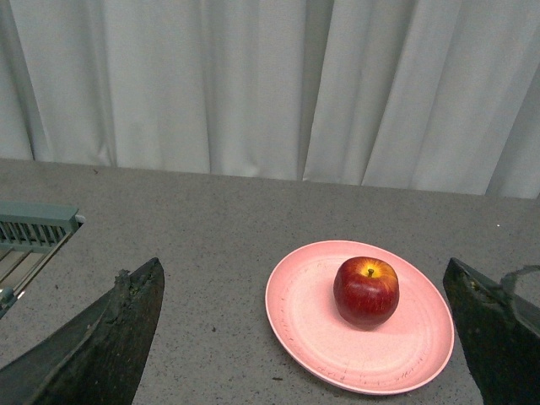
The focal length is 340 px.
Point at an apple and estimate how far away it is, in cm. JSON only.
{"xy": [366, 286], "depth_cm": 37.8}
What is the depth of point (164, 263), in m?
0.504
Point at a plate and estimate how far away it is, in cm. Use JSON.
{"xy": [396, 358], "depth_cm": 38.2}
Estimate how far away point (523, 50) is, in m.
0.566
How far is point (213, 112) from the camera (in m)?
0.690
